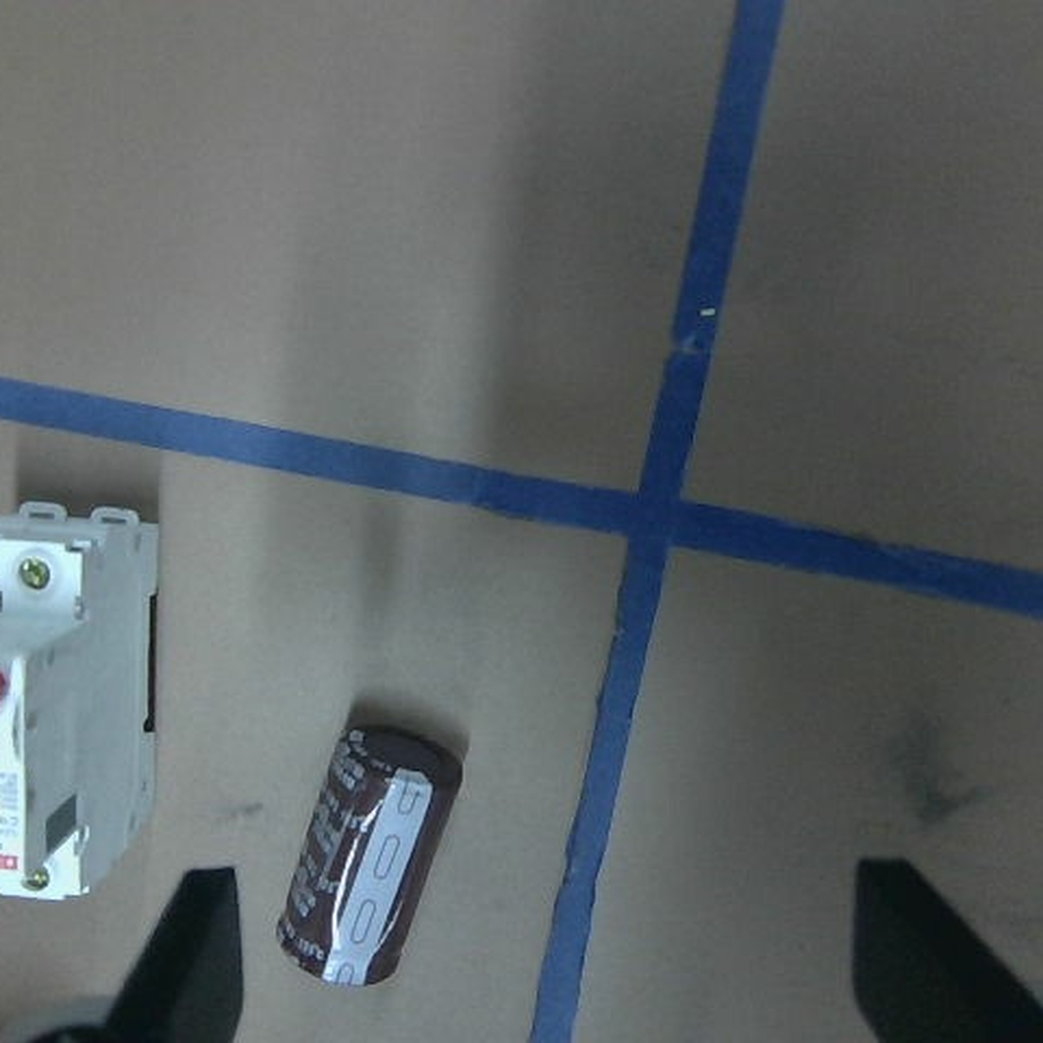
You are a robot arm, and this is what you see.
<question>So how long's the capacitor seen at (390, 792)? Measure in m.</question>
<answer>0.057</answer>
<question>how wide the capacitor seen at (390, 792) is? Measure in m.</question>
<answer>0.028</answer>
